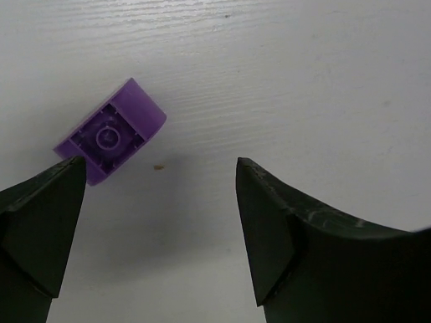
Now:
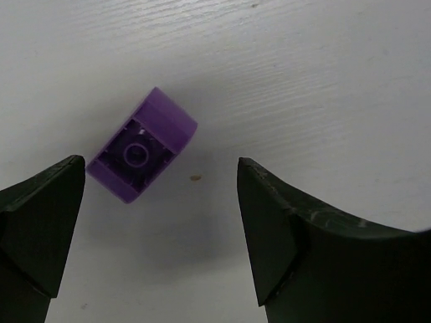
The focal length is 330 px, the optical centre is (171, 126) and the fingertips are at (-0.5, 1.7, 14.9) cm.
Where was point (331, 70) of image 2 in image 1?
[286, 82]
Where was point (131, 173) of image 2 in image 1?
[101, 155]
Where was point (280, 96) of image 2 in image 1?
[241, 99]
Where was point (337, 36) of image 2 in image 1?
[294, 53]
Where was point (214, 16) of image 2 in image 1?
[191, 20]
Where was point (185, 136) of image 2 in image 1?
[155, 125]
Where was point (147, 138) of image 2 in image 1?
[120, 123]
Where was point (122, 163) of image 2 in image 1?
[93, 145]
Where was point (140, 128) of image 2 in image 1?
[115, 113]
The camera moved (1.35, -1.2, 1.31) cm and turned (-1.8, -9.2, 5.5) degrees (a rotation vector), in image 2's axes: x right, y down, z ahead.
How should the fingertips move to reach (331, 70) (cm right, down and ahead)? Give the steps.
Match in image 1: (286, 82)
Lens distortion: small
Corrected for the turn = (286, 82) rotated by (1.8, 9.2, -5.5) degrees = (344, 53)
Shift in y = 53 - 70 = -17 px
Pixels from centre = 53 - 126 = -73 px
Depth = (focal length · move down - pixels from centre · move ahead) / shift = (330 · (-1.2) - (-73) · 1.31) / (-17) = (-396 - (-95.63)) / (-17) = -300.37 / (-17) = 17.7 cm
Right of the camera ≈ 8.7 cm
Down from the camera ≈ -3.0 cm
Offset = (right, down, depth) - fingertips = (8.7, -3.0, 17.7) - (-0.5, 1.7, 14.9) = (9.2, -4.7, 2.8) cm
Between the fingers? no
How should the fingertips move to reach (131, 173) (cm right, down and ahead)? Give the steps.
Match in image 1: (101, 155)
Lens distortion: small
Corrected for the turn = (101, 155) rotated by (1.8, 9.2, -5.5) degrees = (158, 148)
Shift in x = 158 - 131 = 27 px
Pixels from centre = 158 - 171 = -13 px
Depth = (focal length · move right - pixels from centre · move ahead) / shift = (330 · 1.35 - (-13) · 1.31) / 27 = (445.5 - (-17.03)) / 27 = 462.53 / 27 = 17.1 cm
Right of the camera = (x - centre x) · depth / focal length = (131 - 171) · 17.1 / 330 = -2.1 cm
Down from the camera = (y - centre y) · depth / focal length = (173 - 126) · 17.1 / 330 = 2.4 cm
Offset = (right, down, depth) - fingertips = (-2.1, 2.4, 17.1) - (-0.5, 1.7, 14.9) = (-1.6, 0.7, 2.2) cm
Between the fingers? no
